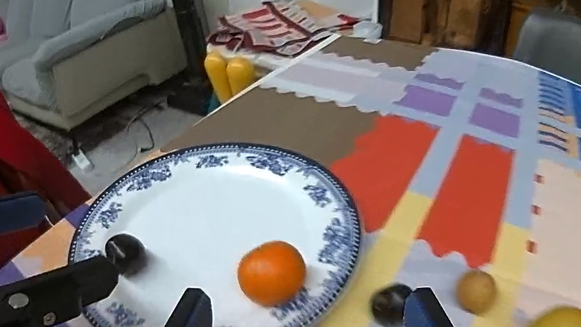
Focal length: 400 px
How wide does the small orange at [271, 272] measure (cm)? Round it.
Roughly 4 cm.
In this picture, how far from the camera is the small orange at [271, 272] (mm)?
Roughly 221 mm.
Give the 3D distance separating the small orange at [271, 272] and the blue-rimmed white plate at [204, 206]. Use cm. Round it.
Roughly 12 cm.
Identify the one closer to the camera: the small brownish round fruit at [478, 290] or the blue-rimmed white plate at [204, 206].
The small brownish round fruit.
